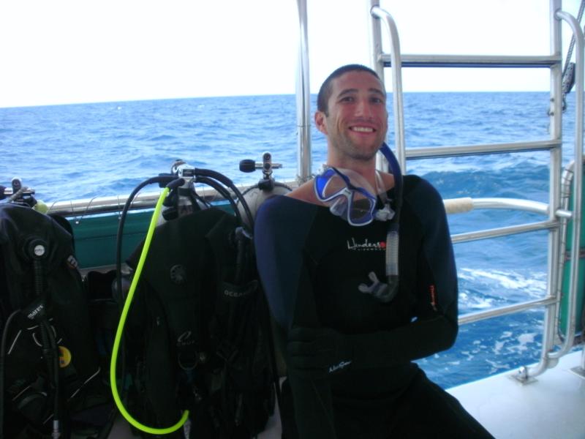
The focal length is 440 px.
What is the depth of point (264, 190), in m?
1.459
